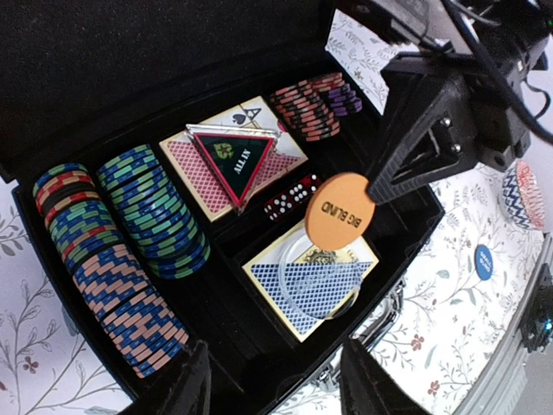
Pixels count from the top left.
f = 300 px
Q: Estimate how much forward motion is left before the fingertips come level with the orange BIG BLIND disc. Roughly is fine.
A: 8 cm
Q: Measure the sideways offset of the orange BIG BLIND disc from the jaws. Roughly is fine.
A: right 4 cm
